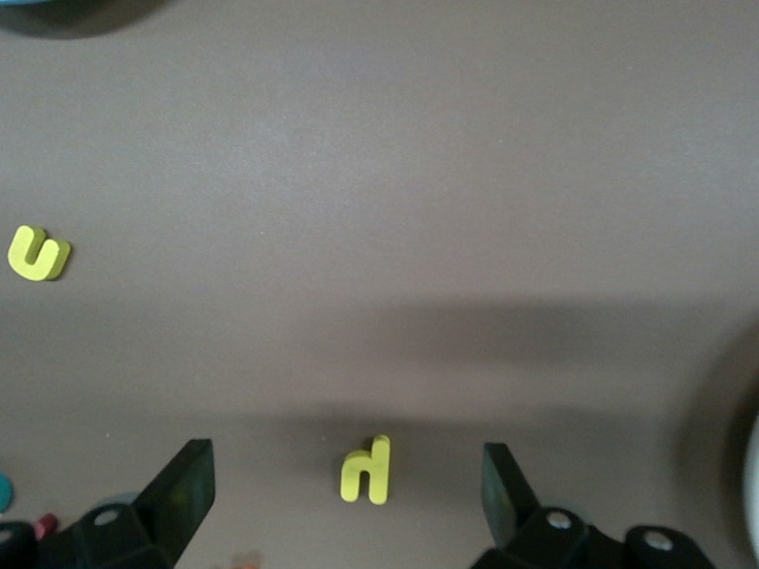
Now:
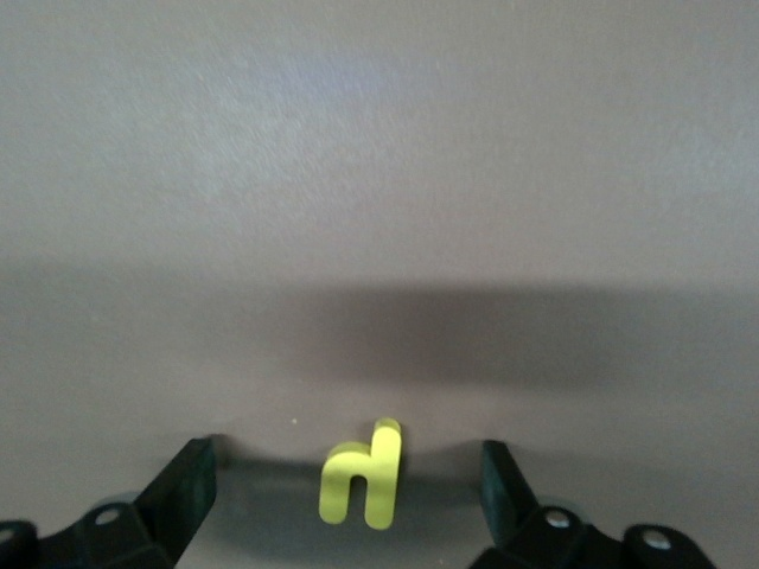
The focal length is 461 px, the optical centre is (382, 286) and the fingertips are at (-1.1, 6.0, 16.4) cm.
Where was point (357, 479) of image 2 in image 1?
[364, 473]
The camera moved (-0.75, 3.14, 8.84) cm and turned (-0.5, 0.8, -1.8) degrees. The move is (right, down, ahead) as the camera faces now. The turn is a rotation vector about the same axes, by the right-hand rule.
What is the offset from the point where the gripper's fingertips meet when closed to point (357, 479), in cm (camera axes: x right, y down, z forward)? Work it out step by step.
Same point in image 1: (364, 473)
Lens distortion: small
Without the rotation = (364, 473) rotated by (0.5, -0.8, 1.8) degrees = (352, 468)
Parallax in y = 468 − 479 = -11 px
Pixels from centre = 468 − 286 = 182 px
Depth = (focal length × move down − pixels from centre × move ahead) ÷ parallax = (461 × 3.14 − 182 × 8.84) ÷ (-11) = (1447.54 − 1608.88) ÷ (-11) = -161.34 ÷ (-11) = 14.7 cm
Right of the camera = (x − centre x) × depth ÷ focal length = (357 − 382) × 14.7 ÷ 461 = -0.8 cm
Down from the camera = (y − centre y) × depth ÷ focal length = (479 − 286) × 14.7 ÷ 461 = 6.2 cm
From the fingertips = (right, down, depth) − fingertips = (-0.8, 6.2, 14.7) − (-1.1, 6.0, 16.4) = (0.3, 0.2, -1.7) cm
Between the fingers? yes
